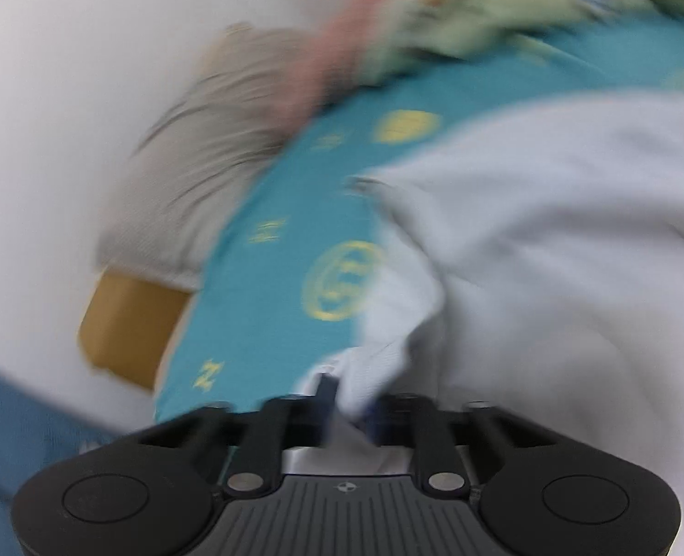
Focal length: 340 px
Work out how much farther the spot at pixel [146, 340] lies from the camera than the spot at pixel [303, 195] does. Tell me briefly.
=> by 22.5 cm
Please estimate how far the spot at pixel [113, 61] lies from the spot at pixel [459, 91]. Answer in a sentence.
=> They're about 87.7 cm apart.
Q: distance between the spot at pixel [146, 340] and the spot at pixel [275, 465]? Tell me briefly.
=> Just about 69.6 cm.
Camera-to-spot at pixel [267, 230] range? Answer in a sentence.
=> I'd estimate 42.7 cm.
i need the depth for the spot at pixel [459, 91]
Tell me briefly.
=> Around 30.3 cm.
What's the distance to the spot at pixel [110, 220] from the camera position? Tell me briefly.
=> Estimated at 57.8 cm.
